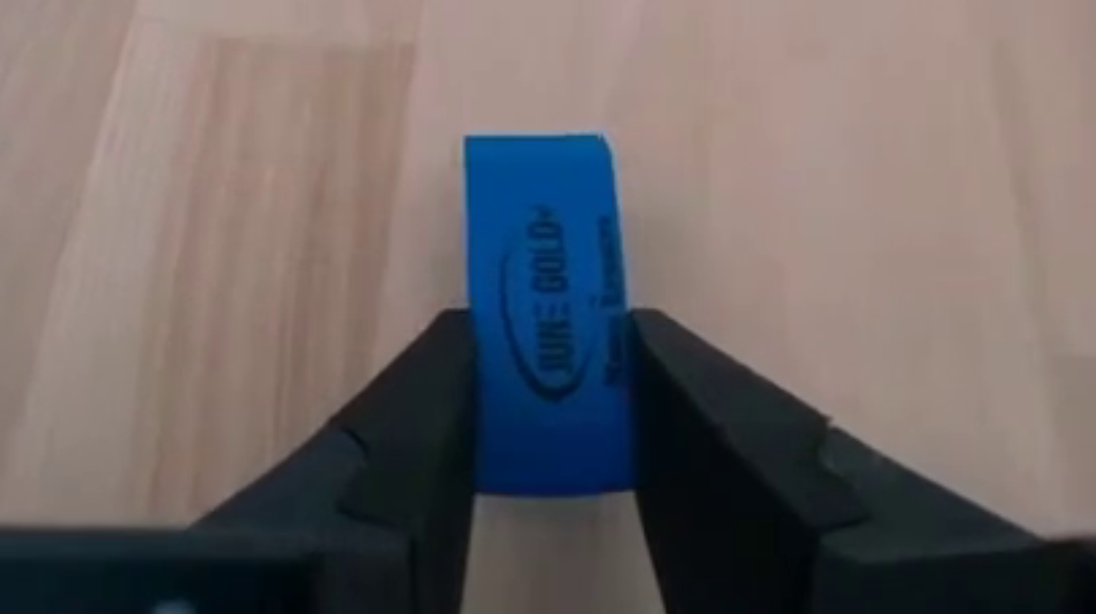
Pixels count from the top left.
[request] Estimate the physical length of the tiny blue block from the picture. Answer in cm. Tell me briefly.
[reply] 4 centimetres end to end.
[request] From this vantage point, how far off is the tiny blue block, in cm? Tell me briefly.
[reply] Depth: 11 centimetres.
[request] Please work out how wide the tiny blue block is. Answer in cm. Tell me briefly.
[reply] That'd be about 2 centimetres.
